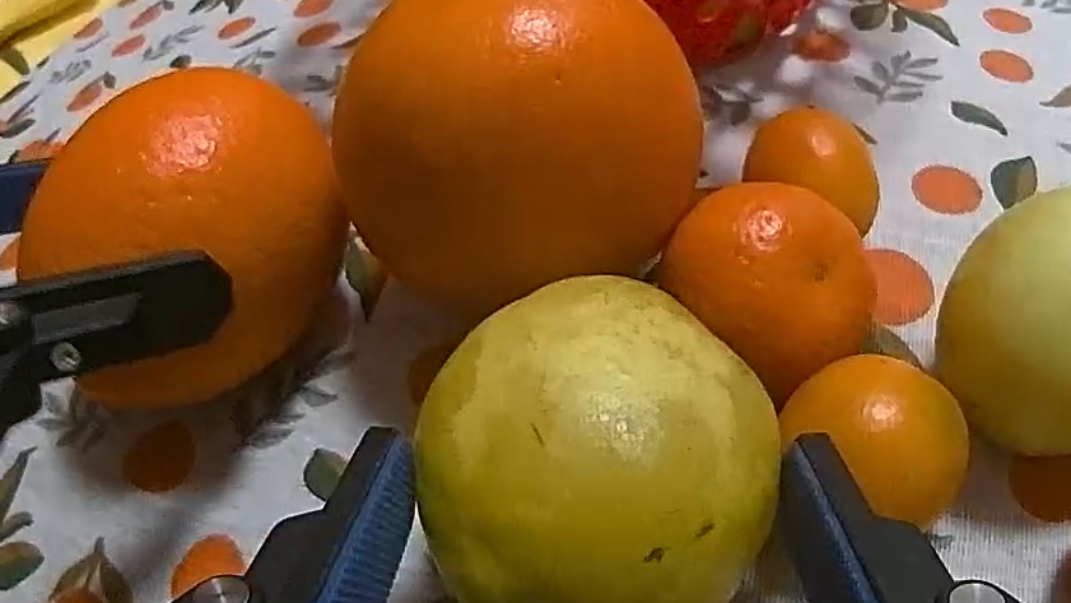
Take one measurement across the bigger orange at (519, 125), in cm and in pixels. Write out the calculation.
Physical size ≈ 7.3 cm
Opposite edges: (338, 178), (693, 76)
Size in the image = √((693 − 338)² + (178 − 76)²) = 369 px
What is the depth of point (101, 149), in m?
0.15
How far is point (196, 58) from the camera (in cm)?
33.7
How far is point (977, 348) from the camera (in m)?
0.13
